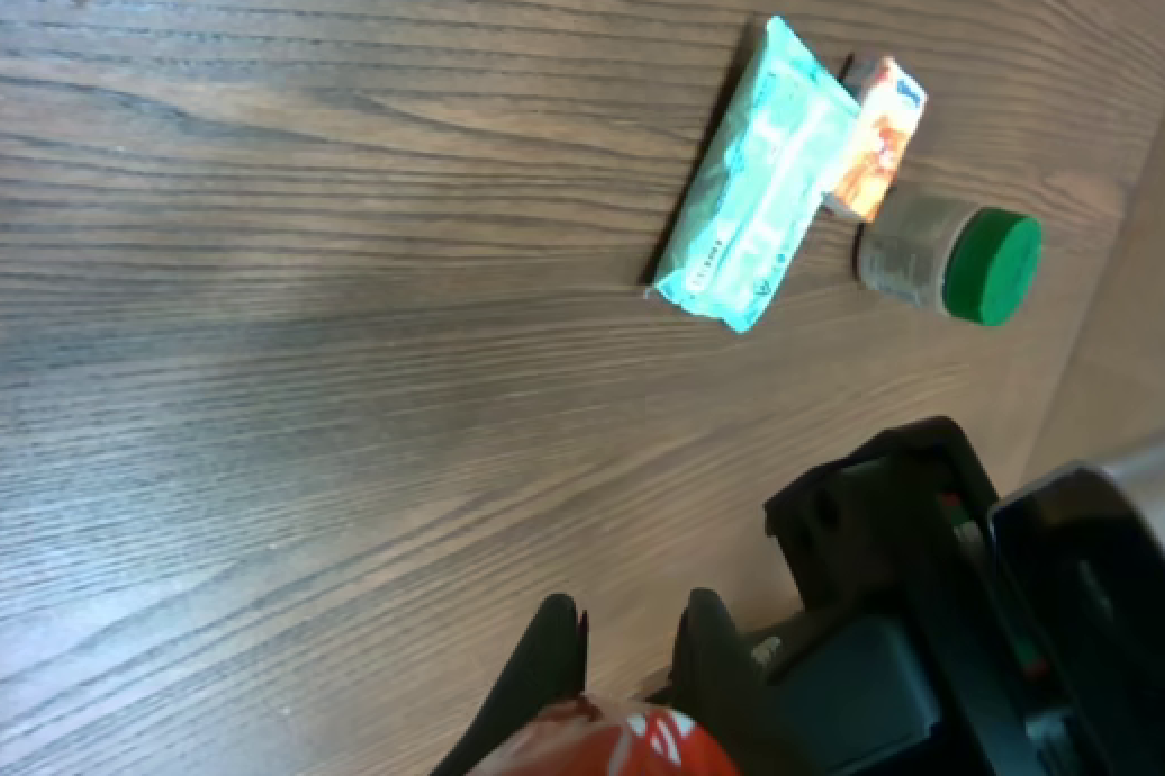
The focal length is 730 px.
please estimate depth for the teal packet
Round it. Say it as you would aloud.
thirty-three centimetres
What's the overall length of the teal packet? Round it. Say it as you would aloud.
thirteen centimetres
